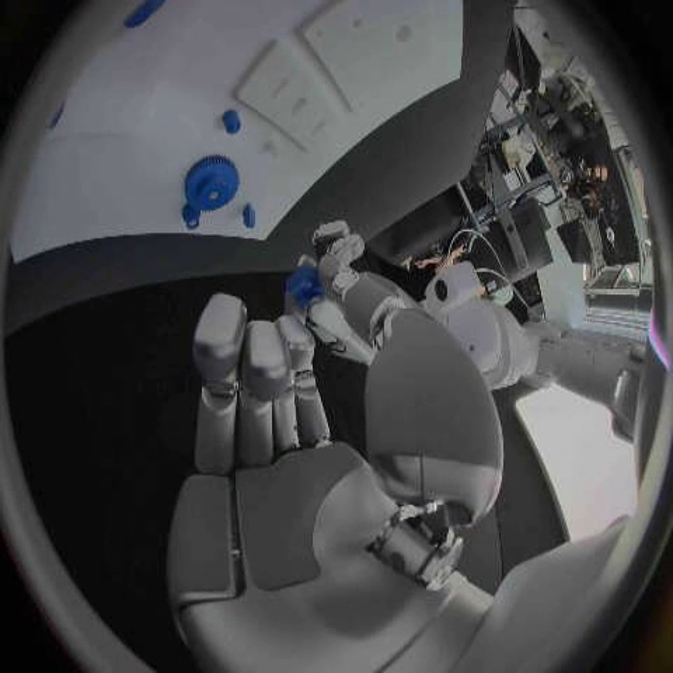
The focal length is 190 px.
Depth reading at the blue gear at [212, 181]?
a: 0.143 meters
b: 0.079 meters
a
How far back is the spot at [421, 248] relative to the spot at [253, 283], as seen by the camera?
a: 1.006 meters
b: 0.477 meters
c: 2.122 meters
b
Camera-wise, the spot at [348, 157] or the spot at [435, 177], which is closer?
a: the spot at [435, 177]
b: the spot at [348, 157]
b
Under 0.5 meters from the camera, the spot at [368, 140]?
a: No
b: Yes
b
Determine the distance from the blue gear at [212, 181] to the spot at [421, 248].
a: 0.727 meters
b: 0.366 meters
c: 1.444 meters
c
